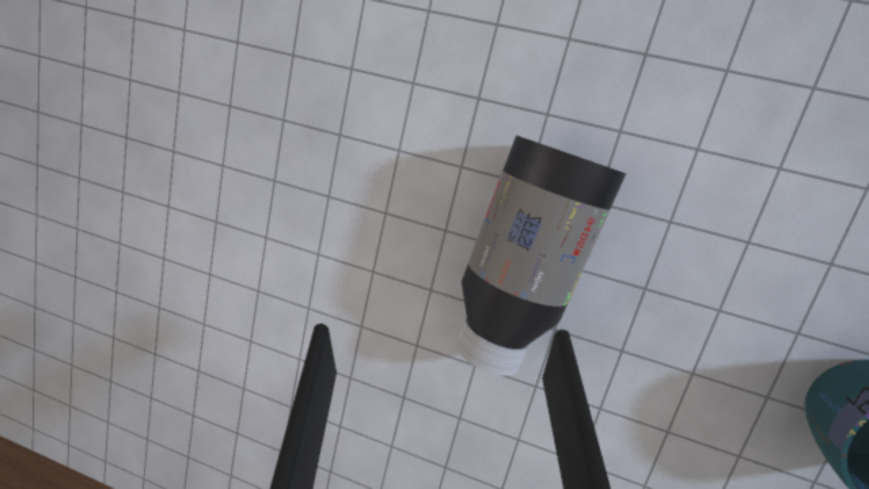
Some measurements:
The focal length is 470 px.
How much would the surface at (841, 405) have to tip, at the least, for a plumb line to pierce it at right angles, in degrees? 87°.
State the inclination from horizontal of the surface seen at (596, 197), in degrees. 40°.
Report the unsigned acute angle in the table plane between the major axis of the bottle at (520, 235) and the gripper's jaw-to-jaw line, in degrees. 72°.
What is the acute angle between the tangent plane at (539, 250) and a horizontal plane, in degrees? 7°.
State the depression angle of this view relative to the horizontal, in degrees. 72°.
